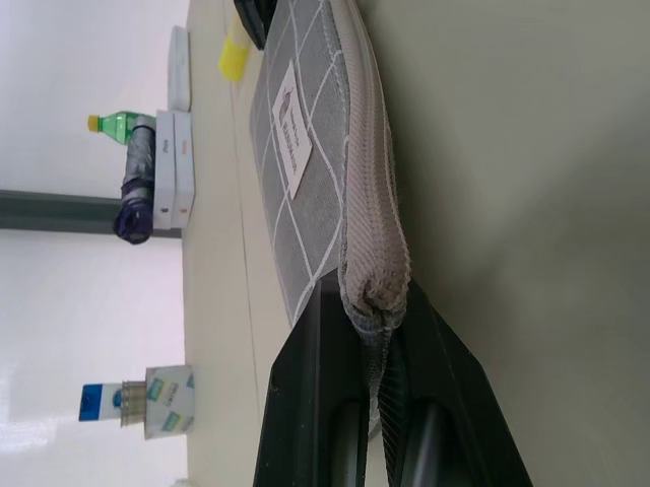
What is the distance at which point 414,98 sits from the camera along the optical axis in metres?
0.126

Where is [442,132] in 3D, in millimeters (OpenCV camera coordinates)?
(33, -32, 114)

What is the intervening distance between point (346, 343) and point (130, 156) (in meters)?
0.657

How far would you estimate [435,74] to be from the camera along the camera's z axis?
0.118 m

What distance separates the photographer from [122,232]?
0.558 meters

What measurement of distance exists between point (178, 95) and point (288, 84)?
548 millimetres

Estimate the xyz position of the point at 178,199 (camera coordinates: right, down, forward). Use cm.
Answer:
(-20.8, -6.6, 57.6)

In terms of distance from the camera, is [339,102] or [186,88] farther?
[186,88]

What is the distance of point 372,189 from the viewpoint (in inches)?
3.26

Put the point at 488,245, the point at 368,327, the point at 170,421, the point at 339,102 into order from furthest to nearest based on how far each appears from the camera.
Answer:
the point at 170,421 > the point at 339,102 > the point at 488,245 > the point at 368,327

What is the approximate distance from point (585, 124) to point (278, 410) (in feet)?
0.256

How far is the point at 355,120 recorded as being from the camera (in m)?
0.109

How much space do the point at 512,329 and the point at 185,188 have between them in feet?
1.800

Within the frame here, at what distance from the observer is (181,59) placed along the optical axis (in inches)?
27.50

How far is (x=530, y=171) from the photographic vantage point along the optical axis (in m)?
0.088

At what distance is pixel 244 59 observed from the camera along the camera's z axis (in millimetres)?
350

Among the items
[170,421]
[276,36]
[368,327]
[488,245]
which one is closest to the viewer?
[368,327]

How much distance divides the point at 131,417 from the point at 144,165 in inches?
13.89

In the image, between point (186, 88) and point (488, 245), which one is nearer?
point (488, 245)

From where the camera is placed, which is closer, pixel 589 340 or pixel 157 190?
pixel 589 340

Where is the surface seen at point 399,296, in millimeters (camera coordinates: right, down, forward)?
(13, 9, 68)

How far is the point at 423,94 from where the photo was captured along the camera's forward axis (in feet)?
0.401

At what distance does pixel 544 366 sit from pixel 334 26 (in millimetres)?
129
